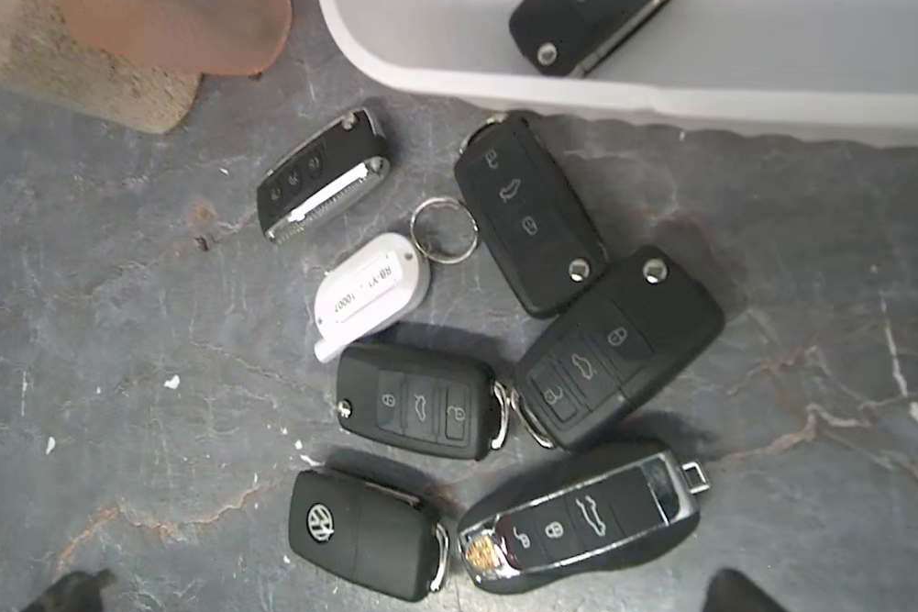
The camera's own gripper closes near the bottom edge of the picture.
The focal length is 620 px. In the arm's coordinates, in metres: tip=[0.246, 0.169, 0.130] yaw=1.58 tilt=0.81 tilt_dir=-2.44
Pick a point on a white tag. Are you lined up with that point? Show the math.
White tag: at (369, 286)
Going straight down, the gripper lands at: (608, 457)
Gap right in the picture ~ -0.091 m
Gap up in the picture ~ 0.050 m
Picture right, in the arm's axes = (cos(yaw), sin(yaw)) = (cos(1.58), sin(1.58)) = (-0.009, 1.000)
Picture up, in the arm's axes = (-sin(yaw), cos(yaw)) = (-1.000, -0.009)
Move = gap right * picture right + gap up * picture up = -0.091 * (-0.009, 1.000) + 0.050 * (-1.000, -0.009) = (-0.049, -0.091) m
Goal = tip + move = (0.246, 0.169) + (-0.049, -0.091) = (0.197, 0.078) m
Distance to move = sqrt((-0.049)**2 + (-0.091)**2) = 0.103 m
Lined up (within 0.02 m)? 0.103 >= 0.02, so no
